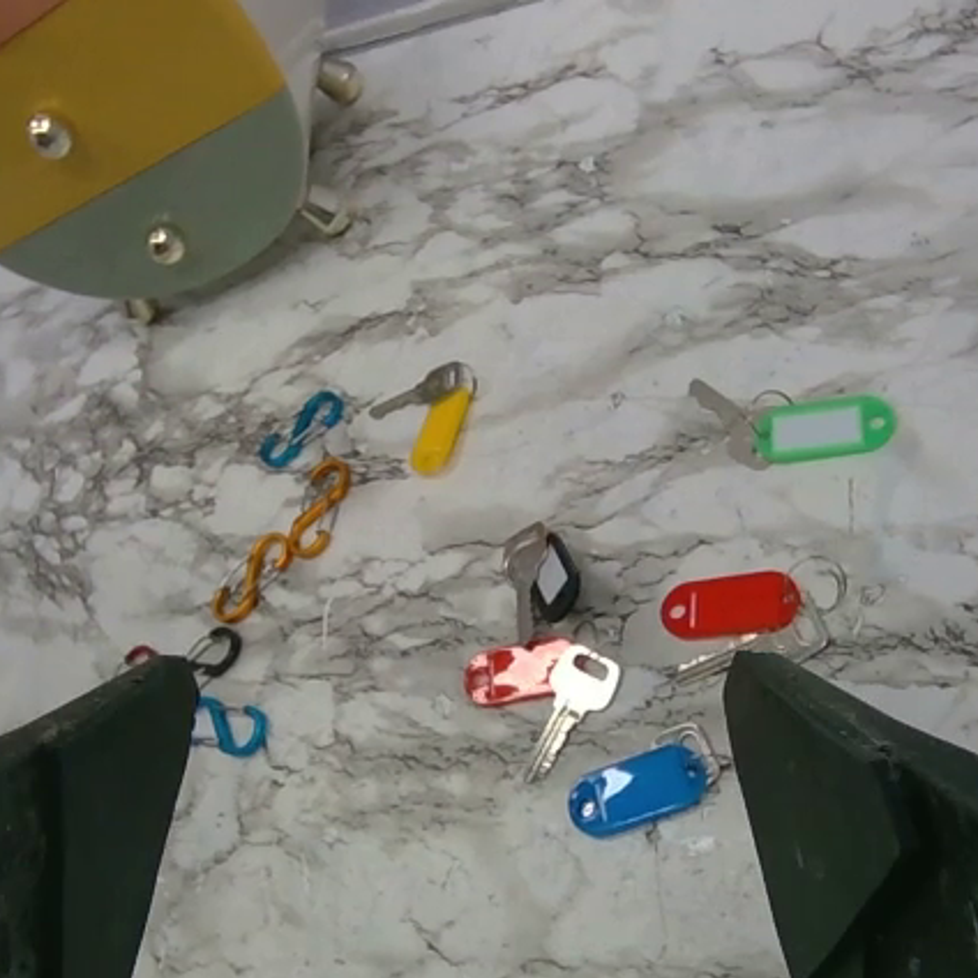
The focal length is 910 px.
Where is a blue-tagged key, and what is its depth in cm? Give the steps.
Pixel: (663, 783)
Opposite edges: (573, 823), (709, 755)
Apparent size = √((709 - 573)² + (823 - 755)²) = 152 px
Real size ≈ 5.1 cm
Depth = focal length · real size / apparent size = 910 · 5.1 / 152 = 30.5 cm
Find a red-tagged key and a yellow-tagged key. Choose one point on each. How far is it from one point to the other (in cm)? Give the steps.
Red-tagged key: pixel (750, 600), depth ≈ 31.3 cm
Yellow-tagged key: pixel (437, 439), depth ≈ 41.7 cm
Gap in the image plane ≈ 13.4 cm
Depth gap = 41.7 - 31.3 = 10.4 cm
Distance = √(gap in the image plane² + depth gap²) = √(13.4² + 10.4²) = 17.0 cm
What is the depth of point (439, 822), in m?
0.34
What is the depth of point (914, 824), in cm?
8.6
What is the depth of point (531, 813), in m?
0.32
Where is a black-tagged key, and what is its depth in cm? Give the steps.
Pixel: (554, 589)
Opposite edges: (545, 620), (567, 552)
Apparent size = √((567 - 545)² + (620 - 552)²) = 71 px
Real size ≈ 2.7 cm
Depth = focal length · real size / apparent size = 910 · 2.7 / 71 = 34.6 cm
